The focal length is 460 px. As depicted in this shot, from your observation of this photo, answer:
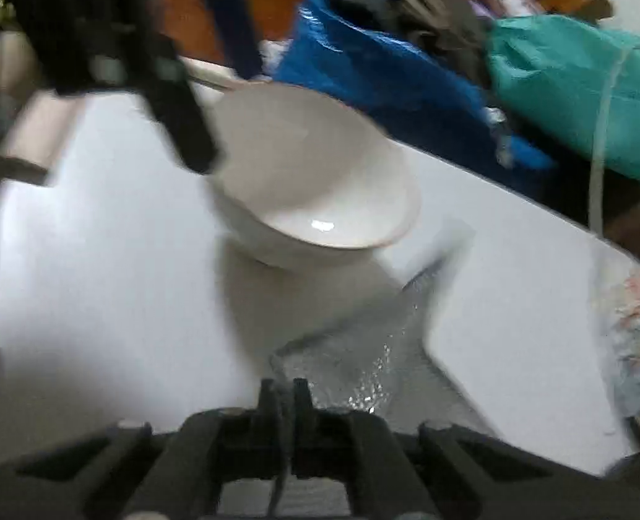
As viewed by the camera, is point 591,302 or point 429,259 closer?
point 429,259

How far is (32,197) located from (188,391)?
0.451 ft

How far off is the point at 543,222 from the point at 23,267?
42.9 centimetres

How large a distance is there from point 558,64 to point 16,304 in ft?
1.87

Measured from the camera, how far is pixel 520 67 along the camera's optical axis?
479 mm

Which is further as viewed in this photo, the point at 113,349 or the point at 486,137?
the point at 486,137

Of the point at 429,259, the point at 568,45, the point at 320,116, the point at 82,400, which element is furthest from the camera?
the point at 568,45

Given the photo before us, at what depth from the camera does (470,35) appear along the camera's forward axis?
20.42 inches

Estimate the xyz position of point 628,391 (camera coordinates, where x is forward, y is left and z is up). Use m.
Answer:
(0.303, -0.254, -0.103)

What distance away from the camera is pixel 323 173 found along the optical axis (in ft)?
0.90

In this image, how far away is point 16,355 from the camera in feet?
0.55

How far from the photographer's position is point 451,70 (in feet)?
1.48

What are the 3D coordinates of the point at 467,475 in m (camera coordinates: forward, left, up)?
(0.067, -0.025, -0.035)

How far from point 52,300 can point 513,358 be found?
28.1 centimetres

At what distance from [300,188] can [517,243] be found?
0.21 metres

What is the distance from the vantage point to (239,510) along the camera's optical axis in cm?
17.2

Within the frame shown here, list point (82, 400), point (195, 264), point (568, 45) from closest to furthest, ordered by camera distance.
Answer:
point (82, 400) < point (195, 264) < point (568, 45)

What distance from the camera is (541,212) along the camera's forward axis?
0.42 m

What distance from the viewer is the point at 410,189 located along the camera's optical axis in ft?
0.80

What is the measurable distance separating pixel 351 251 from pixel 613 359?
277 mm

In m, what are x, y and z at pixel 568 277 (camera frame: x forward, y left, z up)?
(0.379, -0.229, -0.014)

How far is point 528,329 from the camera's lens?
31.4 cm
